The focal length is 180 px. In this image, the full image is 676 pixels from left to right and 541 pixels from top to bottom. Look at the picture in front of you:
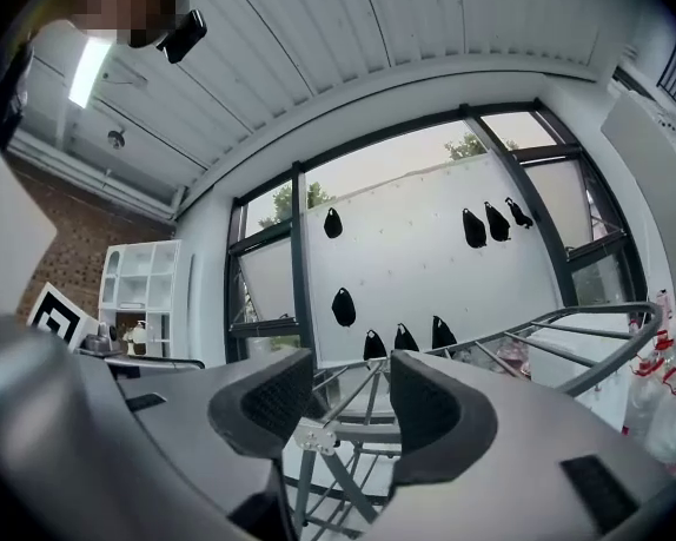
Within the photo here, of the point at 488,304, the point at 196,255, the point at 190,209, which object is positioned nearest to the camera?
the point at 488,304

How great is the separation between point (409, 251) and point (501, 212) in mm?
677

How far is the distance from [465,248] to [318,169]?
1455 mm

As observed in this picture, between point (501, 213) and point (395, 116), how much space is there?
117.2 centimetres

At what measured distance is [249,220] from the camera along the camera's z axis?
191.0 cm

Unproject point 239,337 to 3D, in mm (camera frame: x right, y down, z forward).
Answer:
(-878, 601, 1444)

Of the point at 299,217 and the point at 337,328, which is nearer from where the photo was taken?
the point at 337,328

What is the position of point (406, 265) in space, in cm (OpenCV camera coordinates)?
(43.0, -2.8, 106.3)

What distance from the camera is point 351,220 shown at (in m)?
1.288

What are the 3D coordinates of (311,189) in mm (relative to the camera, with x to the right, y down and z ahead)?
(-253, -754, 1558)

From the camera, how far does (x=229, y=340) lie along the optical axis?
1.487 m

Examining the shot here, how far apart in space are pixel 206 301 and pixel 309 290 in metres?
0.986

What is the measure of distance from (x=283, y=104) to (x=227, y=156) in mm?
810

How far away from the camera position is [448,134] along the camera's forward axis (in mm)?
1111

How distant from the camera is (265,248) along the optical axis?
5.404 ft

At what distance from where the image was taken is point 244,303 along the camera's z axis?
170.0 cm

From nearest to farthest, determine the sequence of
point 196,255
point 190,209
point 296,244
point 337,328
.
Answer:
point 337,328 → point 296,244 → point 196,255 → point 190,209

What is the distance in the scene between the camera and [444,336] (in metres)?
0.858

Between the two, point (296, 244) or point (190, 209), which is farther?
point (190, 209)

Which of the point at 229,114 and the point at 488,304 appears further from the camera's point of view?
the point at 229,114

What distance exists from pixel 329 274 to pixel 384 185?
786 millimetres

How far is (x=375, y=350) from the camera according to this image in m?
1.008

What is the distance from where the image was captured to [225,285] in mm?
1609
